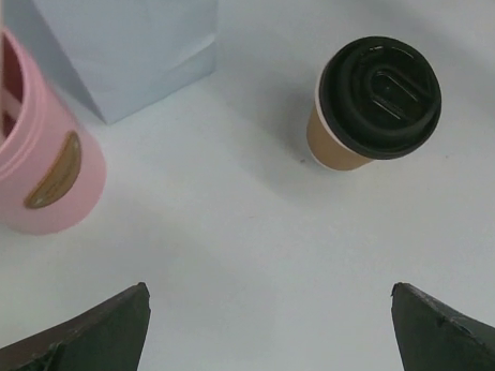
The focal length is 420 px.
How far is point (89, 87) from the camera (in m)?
0.295
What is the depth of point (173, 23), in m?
0.283
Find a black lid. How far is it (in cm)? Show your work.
Position in the image: (380, 94)
Opposite edges: (347, 46), (414, 148)
Size in the image = √((414 - 347)² + (148 - 46)²) = 122 px
Actual size ≈ 8.5 cm
Distance = focal length × actual size / size in the image = 420 × 8.5 / 122 = 29.3 cm
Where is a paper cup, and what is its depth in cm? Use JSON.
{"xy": [42, 181], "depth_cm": 25.6}
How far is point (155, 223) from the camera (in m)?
0.360
